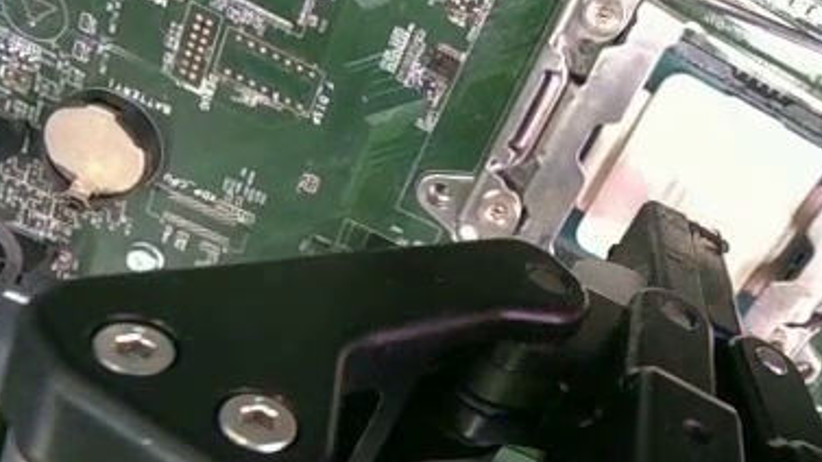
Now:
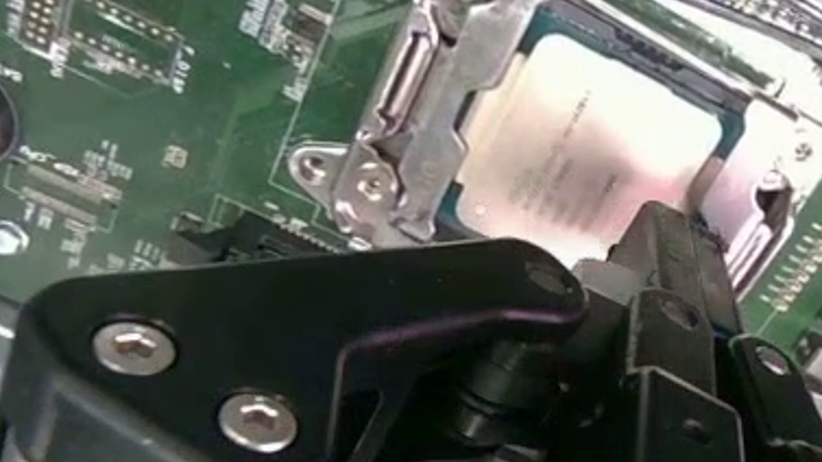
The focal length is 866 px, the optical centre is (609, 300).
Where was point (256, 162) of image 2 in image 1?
[385, 188]
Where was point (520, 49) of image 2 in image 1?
[646, 87]
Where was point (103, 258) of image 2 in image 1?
hidden
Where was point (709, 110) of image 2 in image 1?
[817, 142]
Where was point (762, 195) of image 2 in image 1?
out of view
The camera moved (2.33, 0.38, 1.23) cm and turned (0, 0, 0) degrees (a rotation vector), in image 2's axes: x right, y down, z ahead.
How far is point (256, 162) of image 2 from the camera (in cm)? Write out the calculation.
Match in image 1: (385, 188)
Lens distortion: small
Corrected for the turn = (385, 188) rotated by (0, 0, 0) degrees = (385, 188)
Disparity in x = 385 − 256 = 129 px
Pixels from centre = 385 − 609 = -224 px
Depth = (focal length × move right − pixels from centre × move ahead) ÷ disparity = (866 × 2.33 − (-224) × 1.23) ÷ 129 = (2017.78 − (-275.52)) ÷ 129 = 2293.3 ÷ 129 = 17.8 cm
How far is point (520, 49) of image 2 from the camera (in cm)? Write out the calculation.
Match in image 1: (646, 87)
Lens distortion: small
Corrected for the turn = (646, 87) rotated by (0, 0, 0) degrees = (646, 87)
Disparity in x = 646 − 520 = 126 px
Pixels from centre = 646 − 609 = 37 px
Depth = (focal length × move right − pixels from centre × move ahead) ÷ disparity = (866 × 2.33 − 37 × 1.23) ÷ 126 = (2017.78 − 45.51) ÷ 126 = 1972.27 ÷ 126 = 15.7 cm
